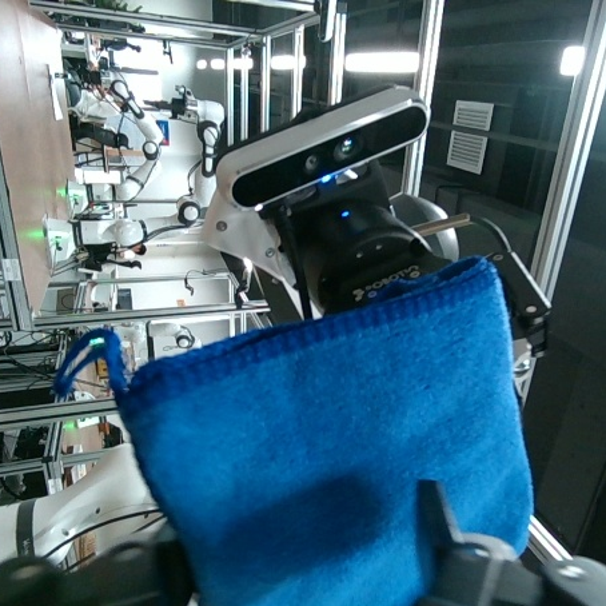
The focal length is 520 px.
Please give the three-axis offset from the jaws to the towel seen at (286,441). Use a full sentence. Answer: To land the fingertips on the towel, translate the gripper 0.4 cm left, 3.8 cm up and 3.8 cm back.
